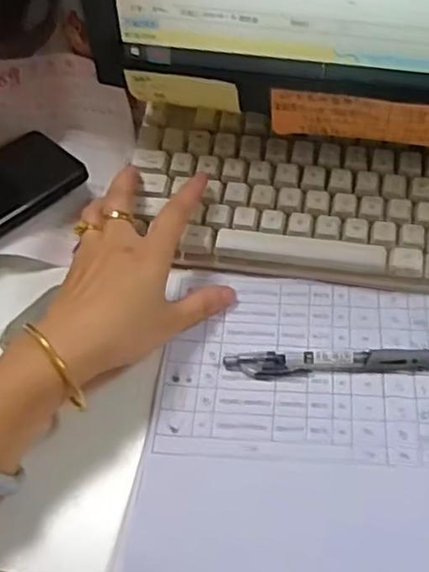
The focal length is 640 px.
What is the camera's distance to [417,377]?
387 mm

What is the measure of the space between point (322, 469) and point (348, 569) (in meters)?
0.06

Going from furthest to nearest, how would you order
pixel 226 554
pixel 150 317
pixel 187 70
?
pixel 187 70, pixel 150 317, pixel 226 554

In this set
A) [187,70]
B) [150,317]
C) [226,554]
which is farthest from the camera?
[187,70]

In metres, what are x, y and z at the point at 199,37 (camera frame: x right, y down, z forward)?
(-0.008, -0.155, 0.406)

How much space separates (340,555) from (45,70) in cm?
39.2

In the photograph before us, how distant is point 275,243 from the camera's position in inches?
17.04

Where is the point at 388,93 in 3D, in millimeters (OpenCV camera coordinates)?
(112, -123, 402)

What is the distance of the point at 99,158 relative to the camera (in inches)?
20.63

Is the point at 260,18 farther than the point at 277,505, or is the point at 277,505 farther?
the point at 260,18

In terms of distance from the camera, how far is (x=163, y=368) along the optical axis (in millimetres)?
403

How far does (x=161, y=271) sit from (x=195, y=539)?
0.495ft

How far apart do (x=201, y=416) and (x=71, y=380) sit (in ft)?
0.27

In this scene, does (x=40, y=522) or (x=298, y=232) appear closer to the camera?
(x=40, y=522)

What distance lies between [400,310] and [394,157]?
11.0cm

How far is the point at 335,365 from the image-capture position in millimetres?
390

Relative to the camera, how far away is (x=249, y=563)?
33.0cm

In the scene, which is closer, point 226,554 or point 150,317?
point 226,554

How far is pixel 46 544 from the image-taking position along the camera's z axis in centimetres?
34.9

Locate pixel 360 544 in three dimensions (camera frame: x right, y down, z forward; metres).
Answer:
(0.078, 0.136, 0.331)

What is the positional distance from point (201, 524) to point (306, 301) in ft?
0.52

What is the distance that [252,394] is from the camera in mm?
390

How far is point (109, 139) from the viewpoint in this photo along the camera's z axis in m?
0.52
